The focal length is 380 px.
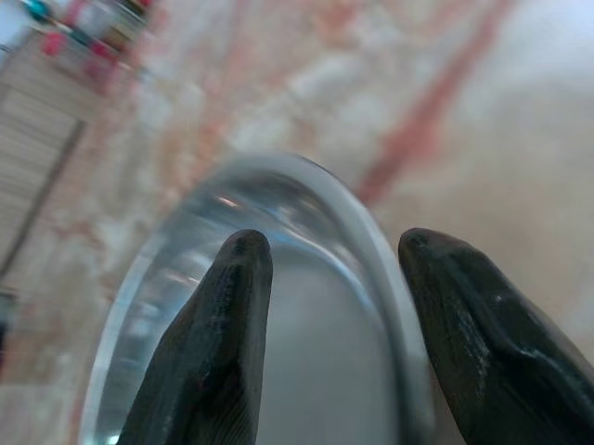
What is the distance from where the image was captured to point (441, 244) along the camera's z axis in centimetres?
8.5

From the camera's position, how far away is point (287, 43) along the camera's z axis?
0.25m

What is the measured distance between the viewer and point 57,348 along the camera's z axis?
0.35 metres

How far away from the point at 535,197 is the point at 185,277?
0.502 ft

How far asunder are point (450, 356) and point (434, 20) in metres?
0.14

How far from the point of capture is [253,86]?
25.7 cm

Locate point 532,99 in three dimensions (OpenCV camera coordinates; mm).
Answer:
(71, -37, 114)

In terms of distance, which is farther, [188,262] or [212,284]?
[188,262]

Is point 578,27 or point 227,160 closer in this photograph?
point 578,27

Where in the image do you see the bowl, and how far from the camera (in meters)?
[186,278], 0.188 meters

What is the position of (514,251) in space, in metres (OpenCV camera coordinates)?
(0.054, 0.008, 0.094)

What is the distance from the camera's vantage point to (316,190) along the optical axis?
140 mm

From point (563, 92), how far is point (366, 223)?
2.71 inches

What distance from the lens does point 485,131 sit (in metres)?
0.12

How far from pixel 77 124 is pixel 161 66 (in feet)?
1.80

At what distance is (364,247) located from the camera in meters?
0.12

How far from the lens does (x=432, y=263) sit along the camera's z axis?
79 mm

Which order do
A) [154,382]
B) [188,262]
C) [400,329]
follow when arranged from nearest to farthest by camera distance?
[154,382], [400,329], [188,262]
